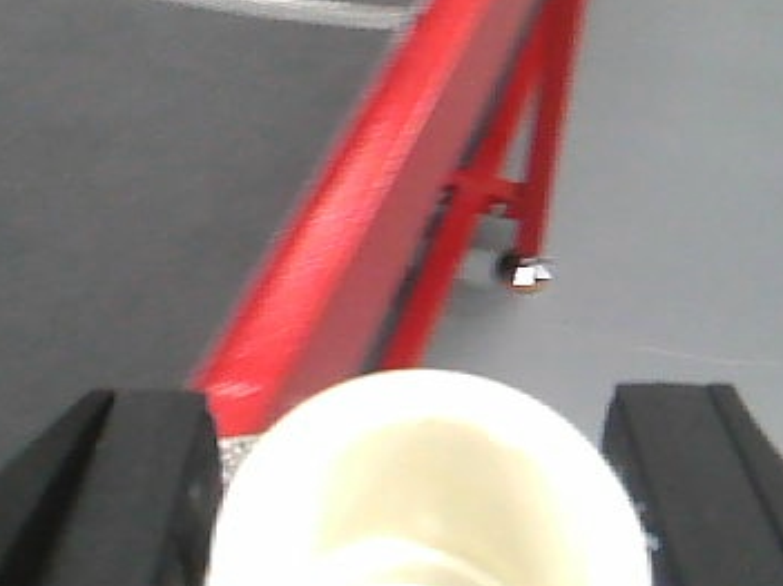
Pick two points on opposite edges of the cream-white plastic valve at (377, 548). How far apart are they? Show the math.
Real span ≈ 3.8 cm
Edge pixels: (213, 548), (645, 548)
Apparent span = 645 − 213 = 432 px
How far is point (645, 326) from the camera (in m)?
2.005
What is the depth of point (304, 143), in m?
0.580
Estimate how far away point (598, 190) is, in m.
2.369
